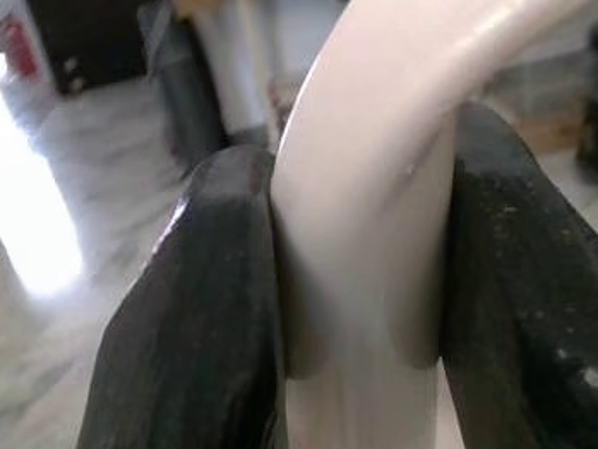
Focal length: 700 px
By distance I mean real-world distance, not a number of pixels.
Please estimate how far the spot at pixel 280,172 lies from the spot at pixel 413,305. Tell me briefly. 0.8in or so.
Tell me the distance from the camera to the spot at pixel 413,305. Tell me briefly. Looks like 2.9in.
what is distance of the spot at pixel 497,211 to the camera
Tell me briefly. That's 2.6in.
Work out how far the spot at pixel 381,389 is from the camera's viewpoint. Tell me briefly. I'd estimate 3.4in.
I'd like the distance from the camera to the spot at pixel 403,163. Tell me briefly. Approximately 2.5in.
